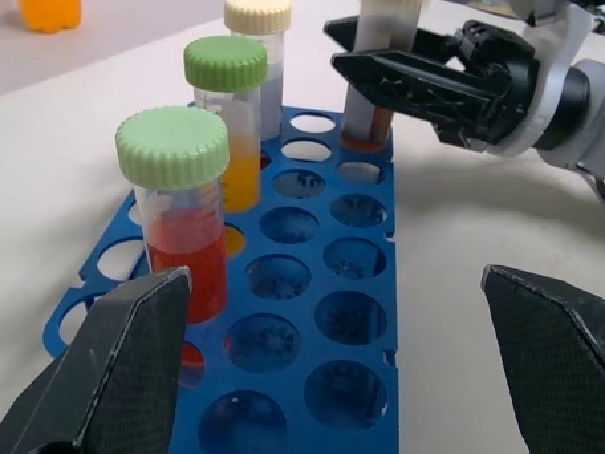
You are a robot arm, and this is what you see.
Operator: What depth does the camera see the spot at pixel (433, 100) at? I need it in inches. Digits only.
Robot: 10.7
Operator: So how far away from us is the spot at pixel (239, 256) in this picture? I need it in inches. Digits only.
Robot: 8.3
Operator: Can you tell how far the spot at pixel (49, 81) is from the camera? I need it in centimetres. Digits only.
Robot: 47.3
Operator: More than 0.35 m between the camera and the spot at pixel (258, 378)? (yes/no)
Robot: No.
